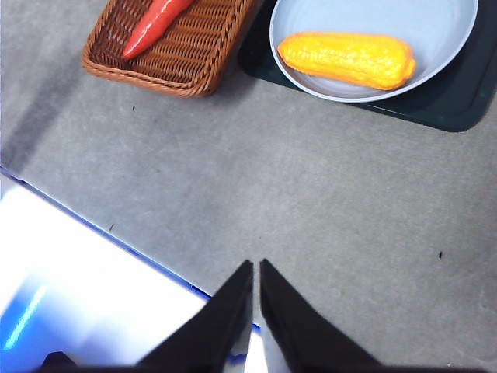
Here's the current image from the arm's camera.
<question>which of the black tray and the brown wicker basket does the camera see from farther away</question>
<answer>The brown wicker basket</answer>
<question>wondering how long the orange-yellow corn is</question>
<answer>5.2 inches</answer>
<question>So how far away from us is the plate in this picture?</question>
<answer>13.6 inches</answer>
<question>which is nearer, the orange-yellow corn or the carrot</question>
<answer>The orange-yellow corn</answer>
